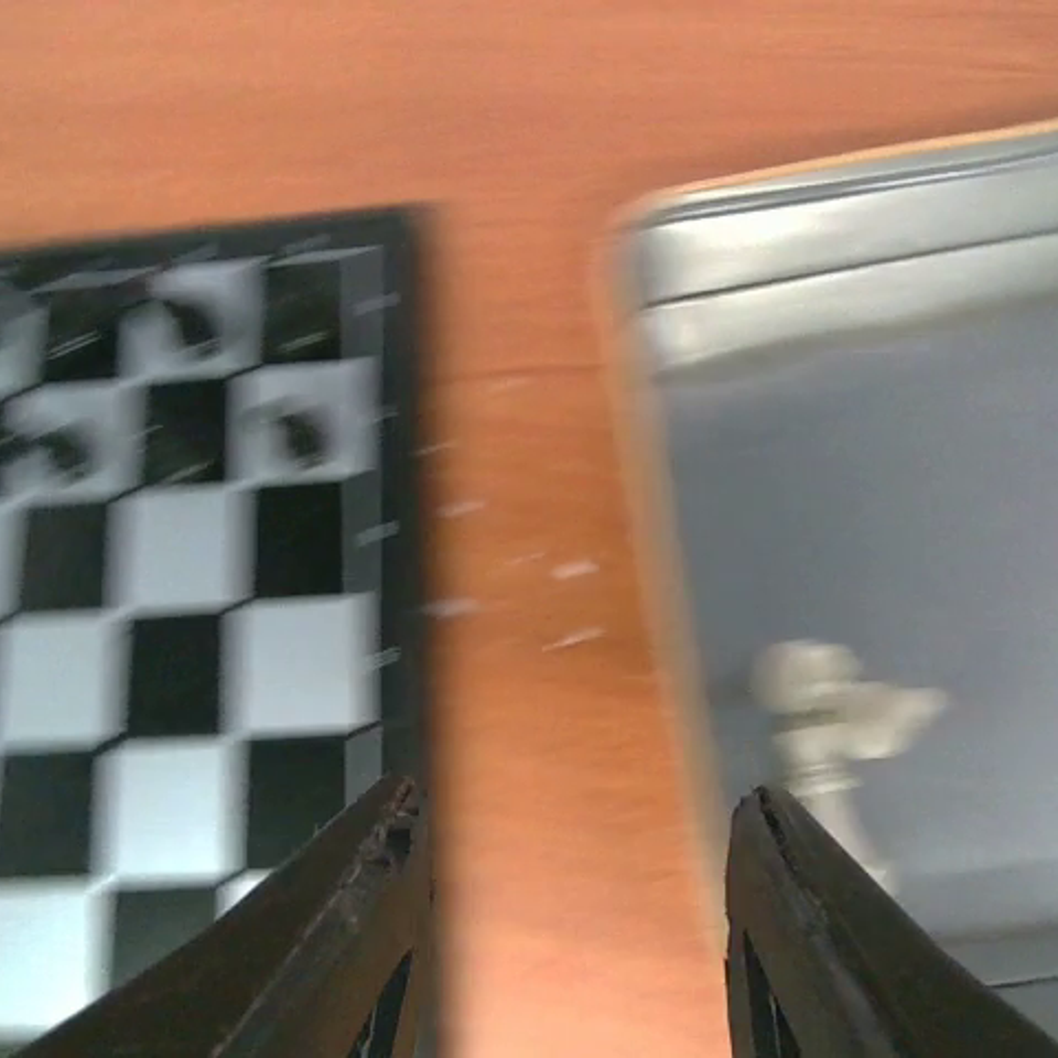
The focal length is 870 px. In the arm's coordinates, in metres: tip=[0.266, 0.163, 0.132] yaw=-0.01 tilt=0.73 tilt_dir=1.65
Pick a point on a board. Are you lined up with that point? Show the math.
Board: pixel (115, 596)
Spot straight below the gripper: (633, 772)
Error right in the image ≈ -0.129 m
Error up in the image ≈ 0.044 m
Image right, in the arm's axes = (cos(yaw), sin(yaw)) = (cos(-0.01), sin(-0.01)) = (1.000, -0.010)
Image up, in the arm's axes = (-sin(yaw), cos(yaw)) = (0.010, 1.000)
Move = error right · image right + error up · image up = -0.129 · (1.000, -0.010) + 0.044 · (0.010, 1.000) = (-0.129, 0.045) m
Target = tip + move = (0.266, 0.163) + (-0.129, 0.045) = (0.137, 0.208) m
Length of the move = √((-0.129)² + 0.045²) = 0.137 m
Lined up (within 0.02 m)? 0.137 ≥ 0.02, so no
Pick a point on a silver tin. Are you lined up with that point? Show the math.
Silver tin: pixel (1019, 400)
Spot straight below the gripper: (633, 772)
Error right in the image ≈ 0.103 m
Error up in the image ≈ 0.092 m
Image right, in the arm's axes = (cos(yaw), sin(yaw)) = (cos(-0.01), sin(-0.01)) = (1.000, -0.010)
Image up, in the arm's axes = (-sin(yaw), cos(yaw)) = (0.010, 1.000)
Move = error right · image right + error up · image up = 0.103 · (1.000, -0.010) + 0.092 · (0.010, 1.000) = (0.104, 0.091) m
Target = tip + move = (0.266, 0.163) + (0.104, 0.091) = (0.370, 0.254) m
Length of the move = √(0.104² + 0.091²) = 0.138 m
Lined up (within 0.02 m)? 0.138 ≥ 0.02, so no
